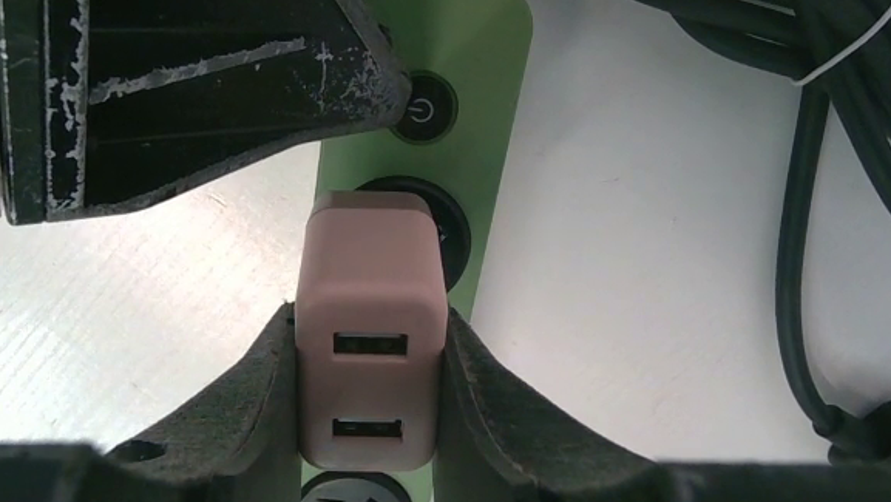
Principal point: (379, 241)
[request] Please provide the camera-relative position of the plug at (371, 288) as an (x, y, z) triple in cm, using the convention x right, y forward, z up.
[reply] (-0.1, 11.5, -0.8)
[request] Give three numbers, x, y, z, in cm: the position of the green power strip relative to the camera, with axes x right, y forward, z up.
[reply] (1.8, 15.3, 5.1)
